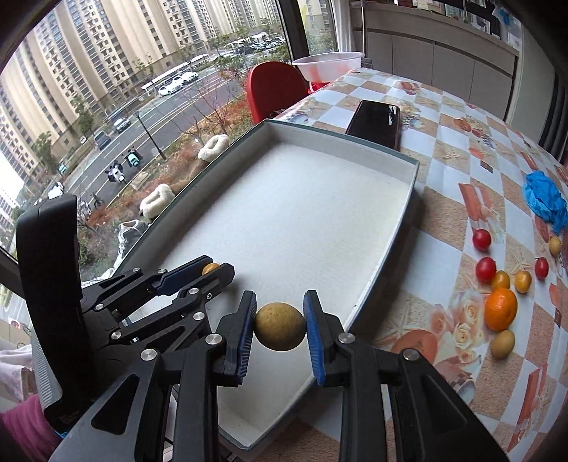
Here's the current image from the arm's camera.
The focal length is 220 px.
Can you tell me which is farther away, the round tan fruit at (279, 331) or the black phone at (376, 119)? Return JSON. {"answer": "black phone"}
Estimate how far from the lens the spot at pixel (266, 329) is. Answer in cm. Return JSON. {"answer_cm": 10}
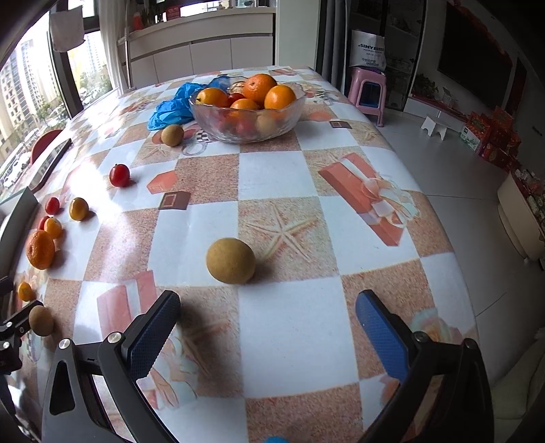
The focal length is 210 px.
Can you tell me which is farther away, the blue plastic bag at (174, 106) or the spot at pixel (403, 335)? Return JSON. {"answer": "blue plastic bag at (174, 106)"}
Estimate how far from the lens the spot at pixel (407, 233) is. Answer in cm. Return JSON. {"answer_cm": 13}
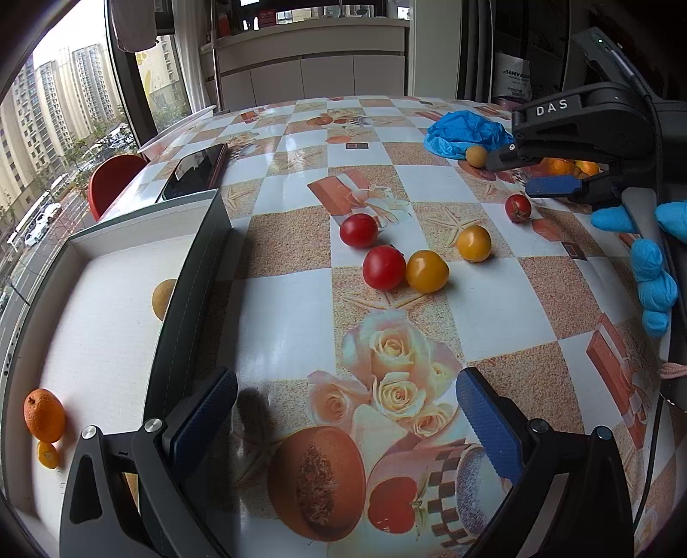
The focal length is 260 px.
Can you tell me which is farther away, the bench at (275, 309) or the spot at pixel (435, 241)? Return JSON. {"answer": "spot at pixel (435, 241)"}
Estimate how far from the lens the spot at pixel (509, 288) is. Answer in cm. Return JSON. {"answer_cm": 14}
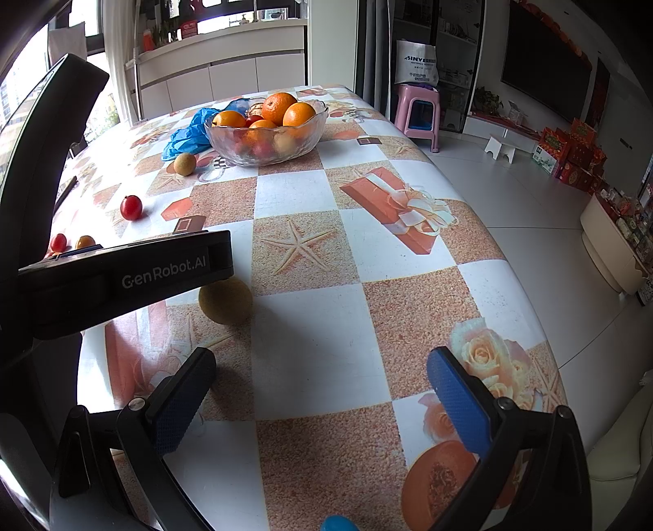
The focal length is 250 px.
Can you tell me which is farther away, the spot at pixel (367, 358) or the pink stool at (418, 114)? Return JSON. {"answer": "pink stool at (418, 114)"}
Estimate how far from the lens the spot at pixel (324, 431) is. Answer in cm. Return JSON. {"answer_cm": 9}
